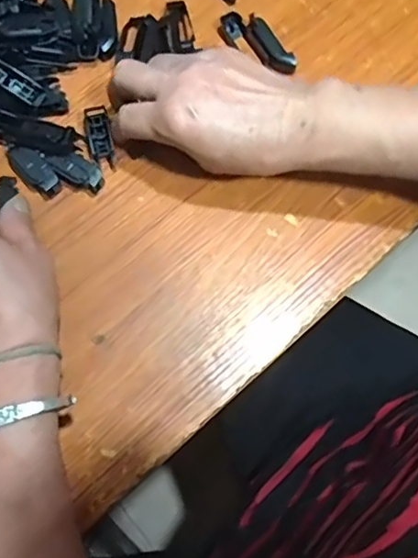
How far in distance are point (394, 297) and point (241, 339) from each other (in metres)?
0.697

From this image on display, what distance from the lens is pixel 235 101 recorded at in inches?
13.22

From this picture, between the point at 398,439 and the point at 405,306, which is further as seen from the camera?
the point at 405,306

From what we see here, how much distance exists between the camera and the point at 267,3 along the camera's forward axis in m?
0.444

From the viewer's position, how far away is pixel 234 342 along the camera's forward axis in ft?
1.248

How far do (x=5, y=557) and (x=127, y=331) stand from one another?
15.3 cm

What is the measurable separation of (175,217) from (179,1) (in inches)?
7.12

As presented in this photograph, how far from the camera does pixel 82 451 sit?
0.360 metres

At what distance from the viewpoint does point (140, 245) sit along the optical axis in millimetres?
400

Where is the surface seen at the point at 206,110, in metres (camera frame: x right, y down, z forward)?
(-0.001, -0.101, 0.334)

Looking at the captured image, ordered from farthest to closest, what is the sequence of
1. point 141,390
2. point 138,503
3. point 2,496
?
point 138,503
point 141,390
point 2,496

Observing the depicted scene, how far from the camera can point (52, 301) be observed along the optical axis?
326 mm

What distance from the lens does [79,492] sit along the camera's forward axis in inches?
13.92

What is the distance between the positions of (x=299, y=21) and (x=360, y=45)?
5.2 centimetres

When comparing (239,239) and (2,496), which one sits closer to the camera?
(2,496)

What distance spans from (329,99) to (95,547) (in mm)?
783

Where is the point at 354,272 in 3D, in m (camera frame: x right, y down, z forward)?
(0.101, -0.005, 0.400)

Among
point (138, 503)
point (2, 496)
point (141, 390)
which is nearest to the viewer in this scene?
point (2, 496)

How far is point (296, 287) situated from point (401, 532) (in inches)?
6.83

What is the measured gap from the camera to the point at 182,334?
38.2 centimetres

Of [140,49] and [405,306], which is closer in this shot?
[140,49]

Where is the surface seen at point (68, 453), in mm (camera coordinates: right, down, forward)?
(-88, 109, 359)

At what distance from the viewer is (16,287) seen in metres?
0.314
